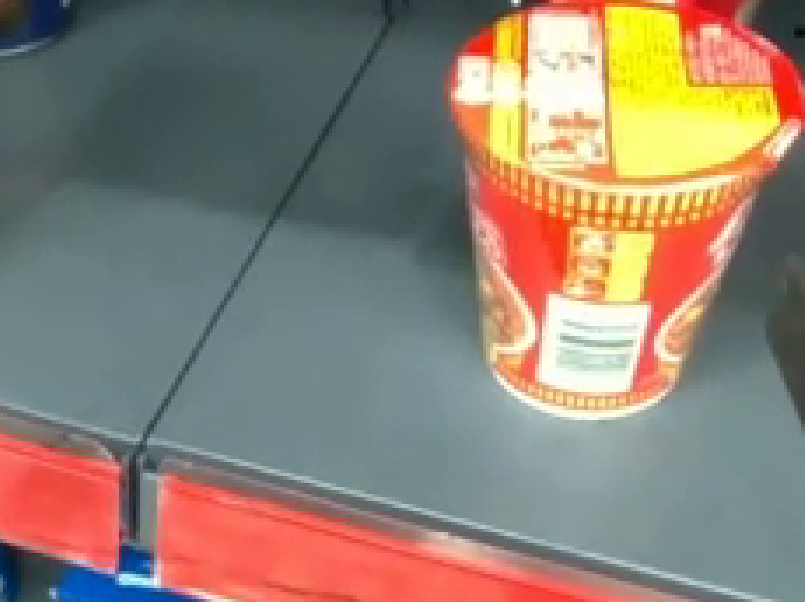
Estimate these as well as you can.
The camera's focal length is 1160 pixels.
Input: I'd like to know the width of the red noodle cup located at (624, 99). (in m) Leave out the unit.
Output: 0.077
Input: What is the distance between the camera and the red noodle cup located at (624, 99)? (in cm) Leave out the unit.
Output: 32.5
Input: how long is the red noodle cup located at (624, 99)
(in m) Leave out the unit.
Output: 0.122
